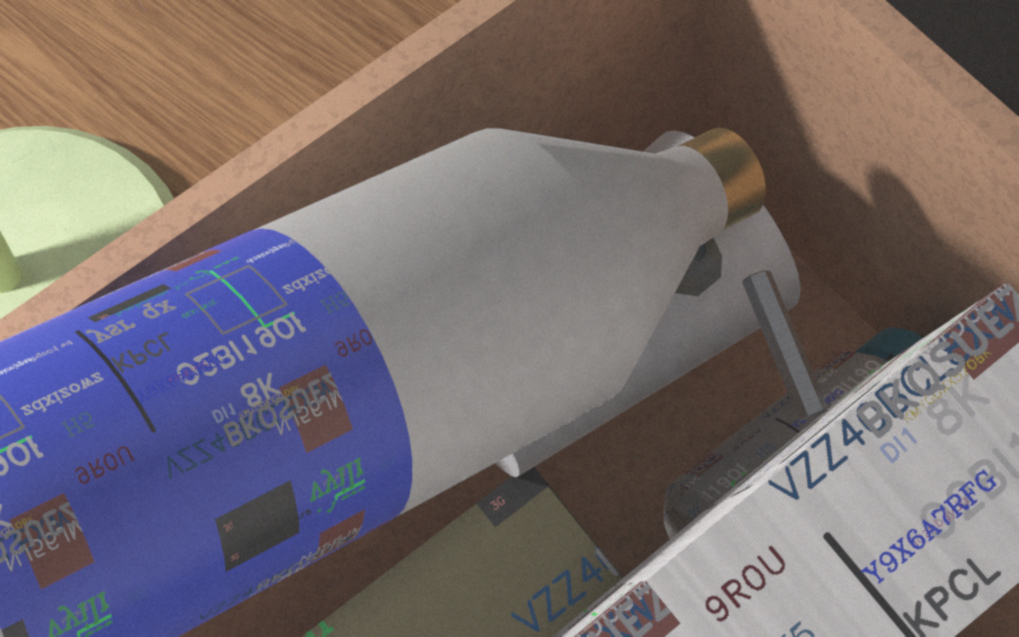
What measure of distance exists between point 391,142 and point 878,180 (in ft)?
0.53

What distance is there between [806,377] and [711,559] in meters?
0.17

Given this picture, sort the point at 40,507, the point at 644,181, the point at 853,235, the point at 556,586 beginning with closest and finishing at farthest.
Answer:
the point at 40,507
the point at 644,181
the point at 556,586
the point at 853,235

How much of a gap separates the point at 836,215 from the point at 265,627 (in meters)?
0.25

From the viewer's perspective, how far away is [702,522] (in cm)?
50.1

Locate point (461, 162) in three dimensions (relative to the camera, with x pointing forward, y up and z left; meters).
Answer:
(0.550, 0.043, 0.013)

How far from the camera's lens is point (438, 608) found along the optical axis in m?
0.64

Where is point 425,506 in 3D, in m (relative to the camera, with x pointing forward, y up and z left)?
(0.715, -0.068, 0.030)

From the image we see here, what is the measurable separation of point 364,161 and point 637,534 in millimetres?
176

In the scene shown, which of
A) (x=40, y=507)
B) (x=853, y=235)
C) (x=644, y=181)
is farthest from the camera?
(x=853, y=235)

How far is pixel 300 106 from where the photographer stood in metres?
0.80

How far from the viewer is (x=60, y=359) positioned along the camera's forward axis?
0.48 metres

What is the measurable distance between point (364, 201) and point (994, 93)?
0.53 metres

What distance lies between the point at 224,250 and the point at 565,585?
18.6 cm

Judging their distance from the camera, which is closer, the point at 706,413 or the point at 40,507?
the point at 40,507

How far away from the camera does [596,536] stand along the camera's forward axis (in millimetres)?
704

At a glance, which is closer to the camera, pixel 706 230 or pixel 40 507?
pixel 40 507

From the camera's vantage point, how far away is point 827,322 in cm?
73.4

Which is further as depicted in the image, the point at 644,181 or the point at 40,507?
the point at 644,181

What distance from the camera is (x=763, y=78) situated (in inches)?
26.61

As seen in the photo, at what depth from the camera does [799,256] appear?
2.454 feet

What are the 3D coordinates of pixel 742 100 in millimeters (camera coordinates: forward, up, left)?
(702, 77, -82)

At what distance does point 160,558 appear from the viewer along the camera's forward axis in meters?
0.48
